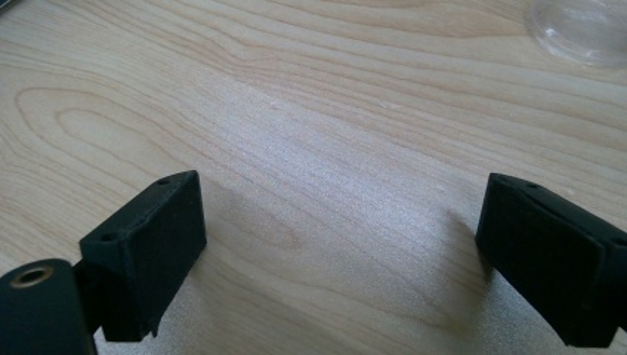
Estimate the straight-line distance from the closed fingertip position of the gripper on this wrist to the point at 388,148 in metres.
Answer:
0.024

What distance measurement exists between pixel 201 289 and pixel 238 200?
2.9 centimetres

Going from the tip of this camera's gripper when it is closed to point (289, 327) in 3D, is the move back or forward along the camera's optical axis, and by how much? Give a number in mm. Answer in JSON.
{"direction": "back", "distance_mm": 24}

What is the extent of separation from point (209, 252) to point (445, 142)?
0.089 meters

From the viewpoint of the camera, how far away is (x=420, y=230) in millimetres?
101

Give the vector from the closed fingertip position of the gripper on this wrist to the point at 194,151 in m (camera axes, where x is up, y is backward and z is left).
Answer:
(0.016, -0.001, 0.051)

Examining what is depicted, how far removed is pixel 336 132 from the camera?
0.117 metres

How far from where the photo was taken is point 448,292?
0.093 metres

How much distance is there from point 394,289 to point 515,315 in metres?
0.034

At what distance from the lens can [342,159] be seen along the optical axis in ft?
0.368

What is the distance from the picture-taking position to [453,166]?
11.1 cm

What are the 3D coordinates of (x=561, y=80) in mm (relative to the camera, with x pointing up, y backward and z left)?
(39, -129, -100)

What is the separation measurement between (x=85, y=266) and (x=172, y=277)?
1.8cm

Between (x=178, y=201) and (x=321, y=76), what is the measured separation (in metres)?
0.079

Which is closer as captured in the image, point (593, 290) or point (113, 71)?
point (593, 290)

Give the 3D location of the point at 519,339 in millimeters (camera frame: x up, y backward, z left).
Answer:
(-45, -87, -57)

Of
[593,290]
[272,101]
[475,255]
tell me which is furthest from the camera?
[272,101]

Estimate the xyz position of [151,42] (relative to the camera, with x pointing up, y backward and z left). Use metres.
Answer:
(0.058, -0.137, 0.069)

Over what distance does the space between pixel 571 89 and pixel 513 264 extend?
9.3 cm

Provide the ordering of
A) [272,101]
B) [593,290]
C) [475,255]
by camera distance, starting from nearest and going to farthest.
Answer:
[593,290]
[475,255]
[272,101]

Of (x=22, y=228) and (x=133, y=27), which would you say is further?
(x=133, y=27)

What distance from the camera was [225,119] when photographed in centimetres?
11.9

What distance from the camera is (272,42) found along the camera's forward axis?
137mm

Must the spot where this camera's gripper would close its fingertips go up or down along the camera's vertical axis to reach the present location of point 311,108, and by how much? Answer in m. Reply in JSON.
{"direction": "up", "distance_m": 0.032}

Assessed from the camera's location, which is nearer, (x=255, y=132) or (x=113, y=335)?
(x=113, y=335)

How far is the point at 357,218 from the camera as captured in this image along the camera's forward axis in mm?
103

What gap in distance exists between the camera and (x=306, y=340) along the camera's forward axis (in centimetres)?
8.7
